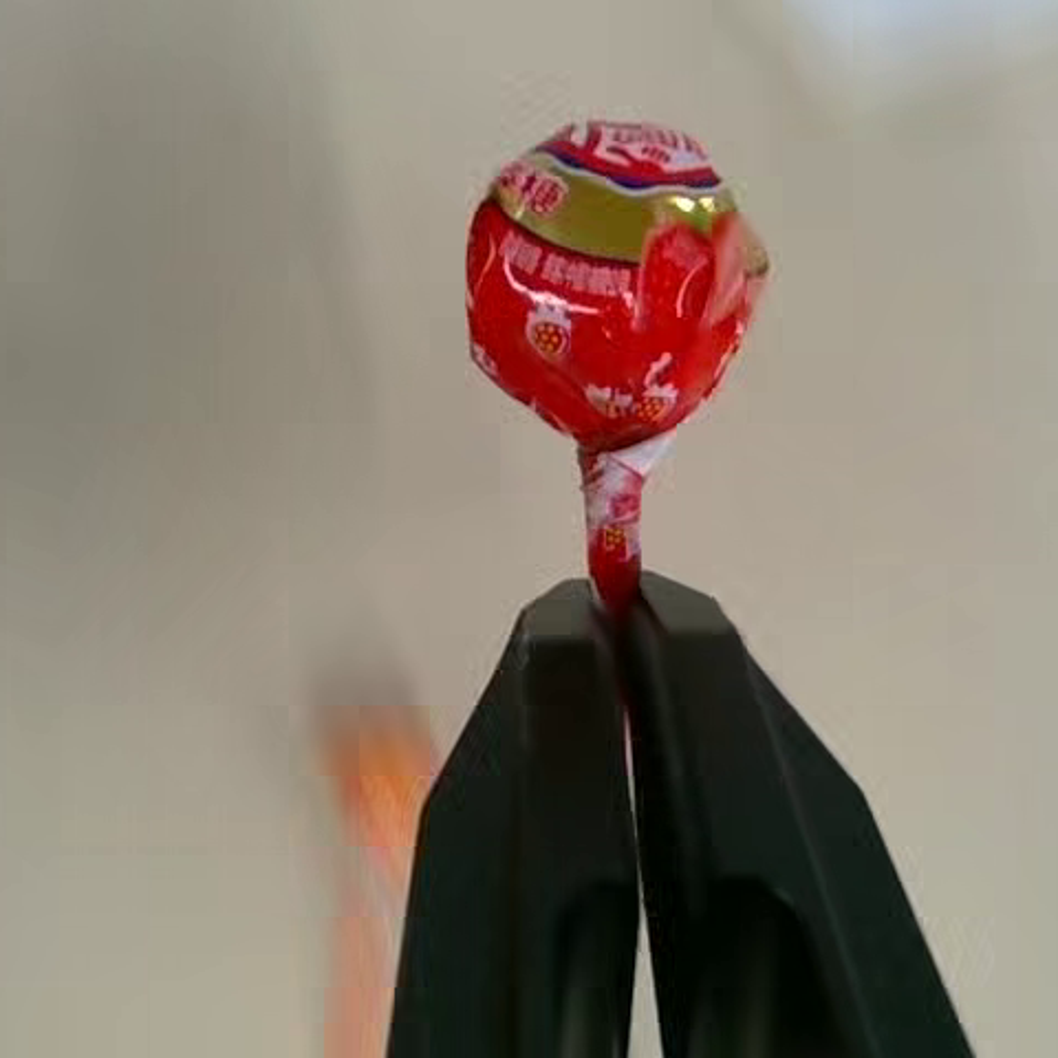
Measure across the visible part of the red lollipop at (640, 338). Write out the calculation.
True size ≈ 2.8 cm
Edges: (520, 404), (768, 269)
Apparent size = sqrt((768 - 520)^2 + (404 - 269)^2) = 282 px
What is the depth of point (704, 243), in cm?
8.1
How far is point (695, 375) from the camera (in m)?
0.084
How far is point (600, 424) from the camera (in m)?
0.085
